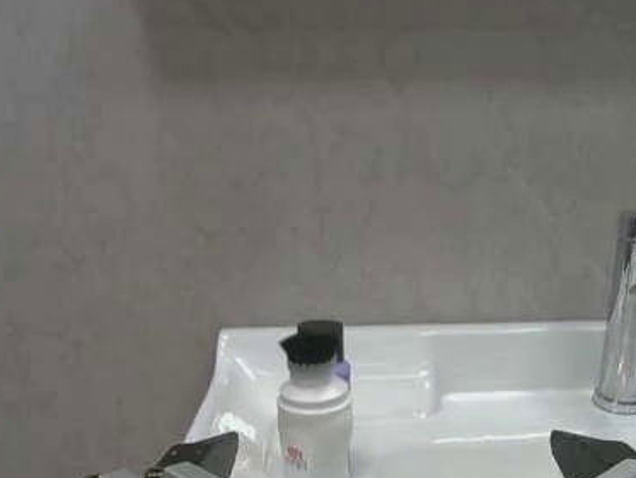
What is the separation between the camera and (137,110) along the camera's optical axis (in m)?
0.669

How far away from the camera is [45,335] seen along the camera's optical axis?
696 millimetres

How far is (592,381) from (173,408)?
1.449 feet

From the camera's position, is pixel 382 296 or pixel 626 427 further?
pixel 382 296

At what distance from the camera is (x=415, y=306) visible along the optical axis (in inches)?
27.43

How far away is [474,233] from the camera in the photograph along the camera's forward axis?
2.254 ft

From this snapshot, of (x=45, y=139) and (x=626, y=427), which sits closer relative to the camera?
(x=626, y=427)

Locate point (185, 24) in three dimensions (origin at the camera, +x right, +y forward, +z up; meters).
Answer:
(-0.125, 0.660, 0.202)

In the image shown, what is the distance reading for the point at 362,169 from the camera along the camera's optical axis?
26.69 inches

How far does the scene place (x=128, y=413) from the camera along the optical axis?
2.321 feet

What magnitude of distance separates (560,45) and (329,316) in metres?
0.357

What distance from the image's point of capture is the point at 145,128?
671 millimetres

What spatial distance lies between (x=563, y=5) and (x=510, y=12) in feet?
0.175

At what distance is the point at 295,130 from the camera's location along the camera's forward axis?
67.3 centimetres

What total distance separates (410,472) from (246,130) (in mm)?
357

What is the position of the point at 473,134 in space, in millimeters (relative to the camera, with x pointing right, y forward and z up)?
(156, 675, 105)

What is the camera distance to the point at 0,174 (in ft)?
2.218

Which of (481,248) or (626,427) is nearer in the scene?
(626,427)

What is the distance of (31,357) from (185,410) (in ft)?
0.541

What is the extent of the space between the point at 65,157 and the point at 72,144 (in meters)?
0.015

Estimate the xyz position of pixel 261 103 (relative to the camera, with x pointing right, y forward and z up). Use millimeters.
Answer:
(-54, 669, 131)
